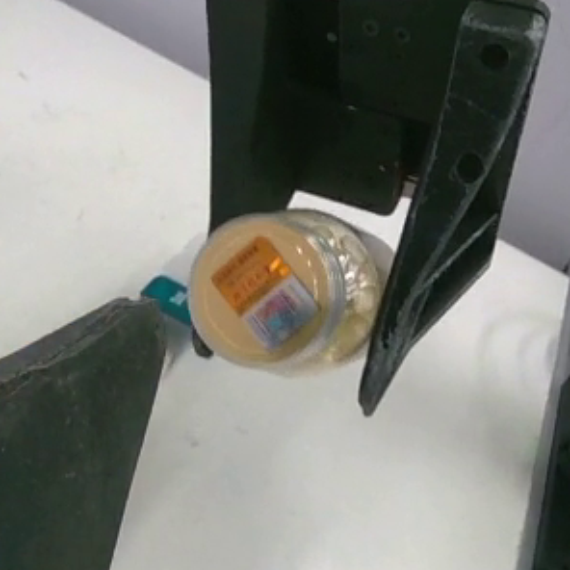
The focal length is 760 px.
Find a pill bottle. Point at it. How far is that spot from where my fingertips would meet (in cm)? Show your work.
Where the fingertips would meet: at (376, 316), depth ≈ 14.9 cm
Pill bottle: at (287, 284), depth ≈ 19.2 cm
Ahead = object depth − fingertip depth = 19.2 − 14.9 = 4.3 cm
Right of the fingertips ≈ -2.3 cm
Down from the fingertips ≈ -0.3 cm
Distance = √(ahead² + right² + down²) = √(4.3² + (-2.3)² + (-0.3)²) = 4.9 cm
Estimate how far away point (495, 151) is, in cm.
21.4
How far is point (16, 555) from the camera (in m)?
0.092
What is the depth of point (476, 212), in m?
0.251
